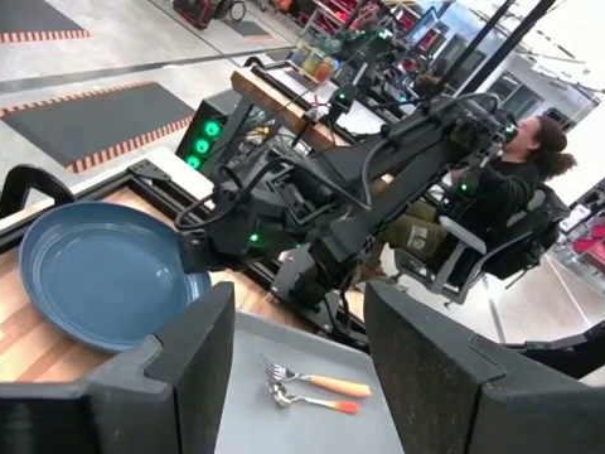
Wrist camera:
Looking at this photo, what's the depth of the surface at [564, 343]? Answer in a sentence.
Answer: In this image, the depth of the surface at [564, 343] is roughly 0.64 m.
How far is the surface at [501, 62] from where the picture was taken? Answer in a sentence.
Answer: The picture puts the surface at [501, 62] at a depth of 1.49 m.
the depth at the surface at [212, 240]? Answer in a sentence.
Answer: The distance from the camera to the surface at [212, 240] is 0.49 m.
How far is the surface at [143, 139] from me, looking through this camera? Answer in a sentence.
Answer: Measured from the camera, the surface at [143, 139] is 2.52 m away.
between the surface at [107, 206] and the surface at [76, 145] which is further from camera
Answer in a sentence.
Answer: Comparing the surface at [76, 145] and the surface at [107, 206], the more distant object is the surface at [76, 145].
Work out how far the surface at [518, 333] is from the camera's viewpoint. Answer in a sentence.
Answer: The surface at [518, 333] appears at a camera distance of 3.51 m.
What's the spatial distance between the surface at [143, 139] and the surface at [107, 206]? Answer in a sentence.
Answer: Taking depth into account, the surface at [143, 139] and the surface at [107, 206] are 2.14 m apart.
